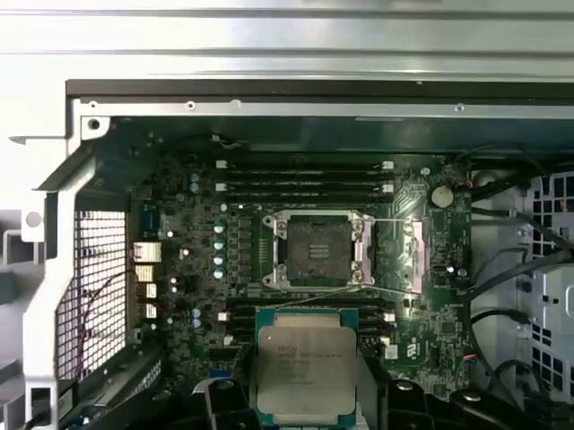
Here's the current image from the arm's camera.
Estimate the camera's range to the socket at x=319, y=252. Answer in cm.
32.9 cm

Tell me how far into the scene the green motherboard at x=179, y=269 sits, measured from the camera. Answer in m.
0.330 m

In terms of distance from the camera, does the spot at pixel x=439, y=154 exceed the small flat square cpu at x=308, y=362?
yes

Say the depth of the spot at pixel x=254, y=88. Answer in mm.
179 mm

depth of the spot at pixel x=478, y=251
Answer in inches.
13.6 in

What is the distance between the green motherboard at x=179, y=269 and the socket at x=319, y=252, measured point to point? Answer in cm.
13.1 cm

